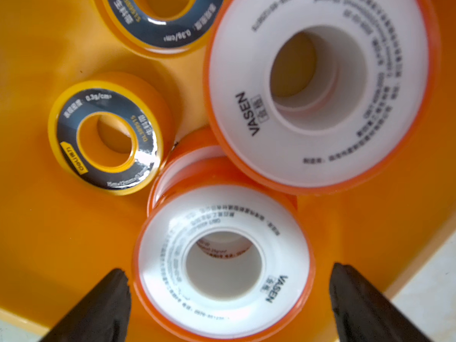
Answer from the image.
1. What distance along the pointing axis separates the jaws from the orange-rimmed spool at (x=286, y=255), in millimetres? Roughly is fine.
10 millimetres.
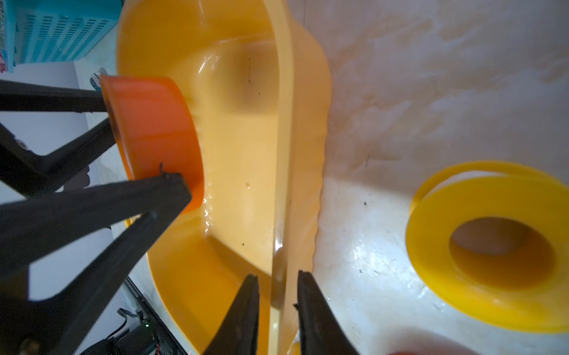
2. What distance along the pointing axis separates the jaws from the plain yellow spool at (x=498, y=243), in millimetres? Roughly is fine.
6 millimetres.
